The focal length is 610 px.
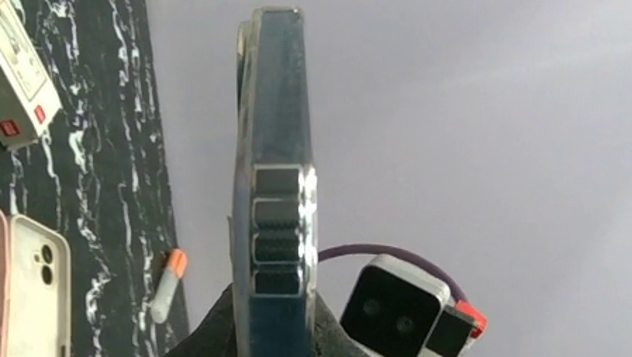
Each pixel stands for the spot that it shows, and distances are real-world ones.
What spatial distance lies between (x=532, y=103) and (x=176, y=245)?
19.34 inches

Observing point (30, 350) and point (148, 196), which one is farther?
point (148, 196)

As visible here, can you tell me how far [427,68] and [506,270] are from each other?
0.283 metres

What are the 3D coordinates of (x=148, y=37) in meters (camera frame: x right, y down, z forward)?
(-0.228, -0.190, 0.832)

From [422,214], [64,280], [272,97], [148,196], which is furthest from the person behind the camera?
[422,214]

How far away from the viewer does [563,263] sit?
0.759 meters

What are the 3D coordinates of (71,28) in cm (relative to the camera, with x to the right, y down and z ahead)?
(-24.5, -14.9, 60.9)

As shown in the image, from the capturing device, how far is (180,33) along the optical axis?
0.883m

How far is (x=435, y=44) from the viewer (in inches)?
32.77

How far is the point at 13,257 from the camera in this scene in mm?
429

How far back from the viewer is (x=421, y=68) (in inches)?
32.61

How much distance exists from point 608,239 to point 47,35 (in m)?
0.670

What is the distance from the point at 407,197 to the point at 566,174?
0.649ft

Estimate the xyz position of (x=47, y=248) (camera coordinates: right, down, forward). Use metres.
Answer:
(-0.217, 0.056, 0.476)

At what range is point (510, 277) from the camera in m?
0.764

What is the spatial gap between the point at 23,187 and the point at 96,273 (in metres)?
0.122

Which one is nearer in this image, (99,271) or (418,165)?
(99,271)

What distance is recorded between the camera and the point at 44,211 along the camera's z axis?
488 mm

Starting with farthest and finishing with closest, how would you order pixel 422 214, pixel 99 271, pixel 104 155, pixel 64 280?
pixel 422 214
pixel 104 155
pixel 99 271
pixel 64 280

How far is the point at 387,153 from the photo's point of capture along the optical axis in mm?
813

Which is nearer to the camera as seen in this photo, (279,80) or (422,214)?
(279,80)

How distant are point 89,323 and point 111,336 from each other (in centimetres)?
4.2

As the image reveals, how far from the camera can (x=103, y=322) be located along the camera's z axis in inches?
21.45
